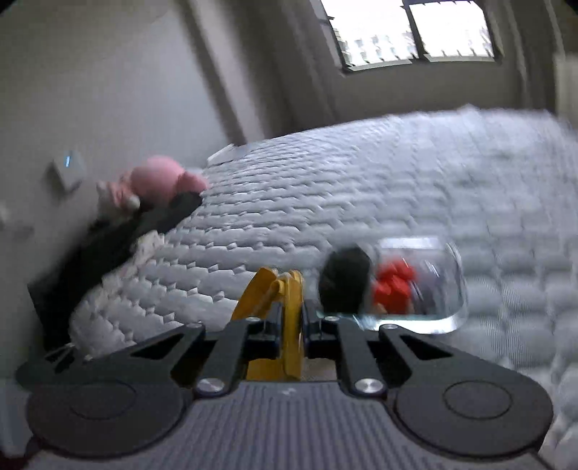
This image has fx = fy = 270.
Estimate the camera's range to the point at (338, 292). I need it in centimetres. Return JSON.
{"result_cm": 28}
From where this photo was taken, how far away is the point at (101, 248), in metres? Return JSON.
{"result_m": 0.67}
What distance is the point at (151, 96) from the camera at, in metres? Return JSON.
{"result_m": 1.15}
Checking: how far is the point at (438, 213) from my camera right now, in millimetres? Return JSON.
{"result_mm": 432}
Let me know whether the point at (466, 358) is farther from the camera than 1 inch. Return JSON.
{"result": true}
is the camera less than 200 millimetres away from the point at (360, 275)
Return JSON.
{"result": false}
